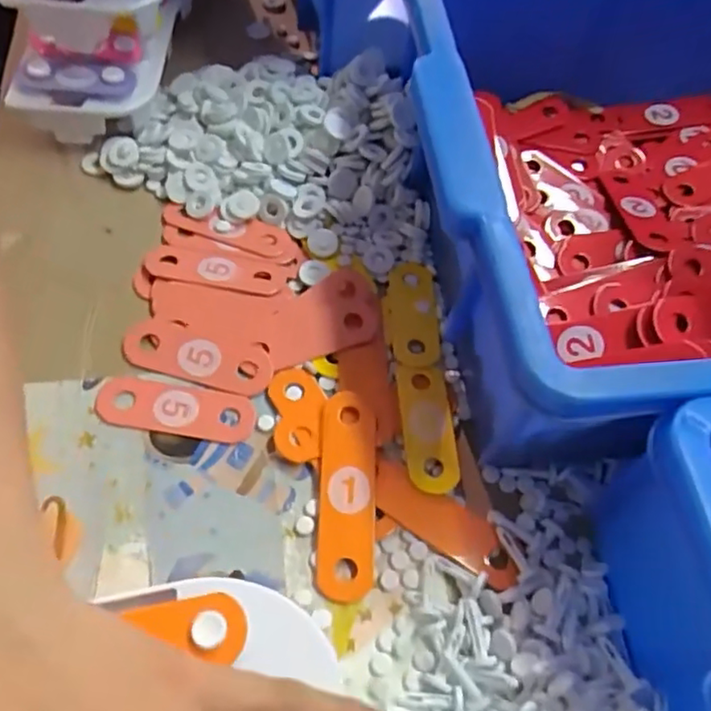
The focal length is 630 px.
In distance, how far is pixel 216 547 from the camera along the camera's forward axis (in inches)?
9.99

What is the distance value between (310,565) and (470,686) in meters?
0.07

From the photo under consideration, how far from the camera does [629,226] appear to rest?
1.055ft

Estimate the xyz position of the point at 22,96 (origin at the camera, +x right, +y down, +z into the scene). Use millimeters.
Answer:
(-168, -131, 320)

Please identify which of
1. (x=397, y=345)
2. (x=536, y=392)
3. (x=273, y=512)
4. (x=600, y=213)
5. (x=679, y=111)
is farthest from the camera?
(x=679, y=111)

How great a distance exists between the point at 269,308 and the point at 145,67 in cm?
15.3

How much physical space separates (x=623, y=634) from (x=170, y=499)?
183 mm

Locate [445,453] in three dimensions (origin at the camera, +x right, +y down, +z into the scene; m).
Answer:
(0.039, 0.043, 0.279)

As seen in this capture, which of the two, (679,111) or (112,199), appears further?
(679,111)

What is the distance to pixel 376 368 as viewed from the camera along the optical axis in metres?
0.30

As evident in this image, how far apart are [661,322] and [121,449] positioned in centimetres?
23.2

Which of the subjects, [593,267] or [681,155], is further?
[681,155]

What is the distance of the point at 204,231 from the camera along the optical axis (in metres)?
0.33

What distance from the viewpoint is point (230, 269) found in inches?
12.35

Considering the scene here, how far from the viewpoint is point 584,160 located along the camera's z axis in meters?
0.36

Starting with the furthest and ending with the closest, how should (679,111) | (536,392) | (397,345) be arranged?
(679,111)
(397,345)
(536,392)

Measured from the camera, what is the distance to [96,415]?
0.899 feet

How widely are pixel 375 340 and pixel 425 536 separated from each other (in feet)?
0.30

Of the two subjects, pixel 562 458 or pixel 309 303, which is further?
pixel 309 303

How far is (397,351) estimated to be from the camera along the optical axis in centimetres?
30.3

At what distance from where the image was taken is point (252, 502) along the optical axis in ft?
0.87

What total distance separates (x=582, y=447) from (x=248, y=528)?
0.14 metres

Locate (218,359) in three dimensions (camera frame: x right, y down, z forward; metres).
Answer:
(-0.063, 0.002, 0.290)
